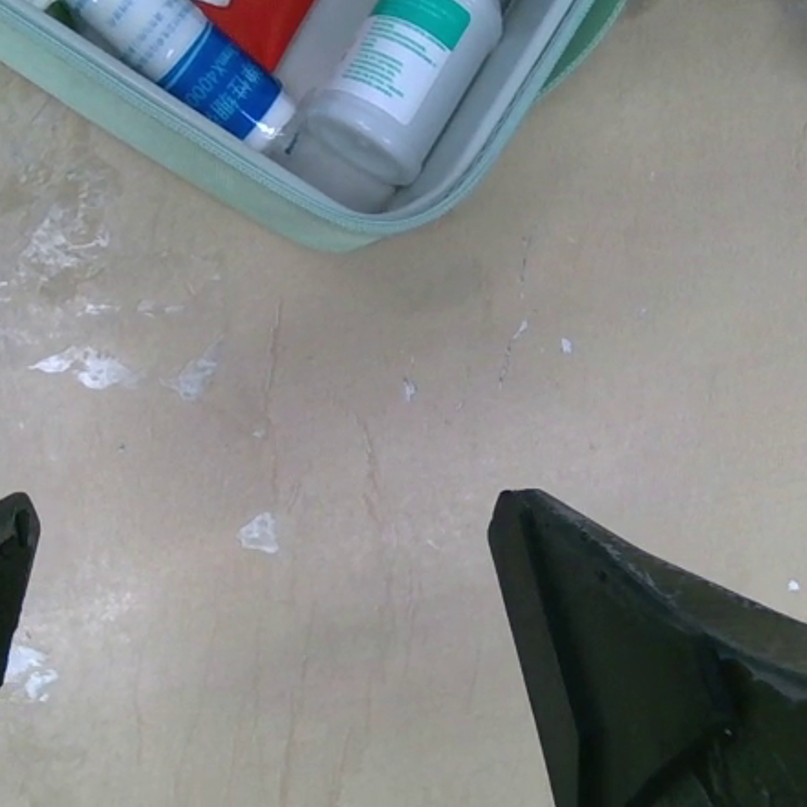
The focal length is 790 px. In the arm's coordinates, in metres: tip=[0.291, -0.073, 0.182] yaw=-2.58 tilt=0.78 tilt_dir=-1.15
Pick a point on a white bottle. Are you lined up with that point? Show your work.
White bottle: at (376, 116)
Going straight down, the gripper lands at: (237, 413)
Offset right in the picture ≈ 0.043 m
Offset up in the picture ≈ 0.104 m
Picture right, in the arm's axes = (cos(yaw), sin(yaw)) = (cos(-2.58), sin(-2.58)) = (-0.846, -0.533)
Picture up, in the arm's axes = (-sin(yaw), cos(yaw)) = (0.533, -0.846)
Move = offset right × picture right + offset up × picture up = 0.043 × (-0.846, -0.533) + 0.104 × (0.533, -0.846) = (0.019, -0.111) m
New position = tip + move = (0.291, -0.073) + (0.019, -0.111) = (0.310, -0.184) m
Length of the move = √(0.019² + (-0.111)²) = 0.113 m
Lined up (within 0.02 m)? 0.113 ≥ 0.02, so no
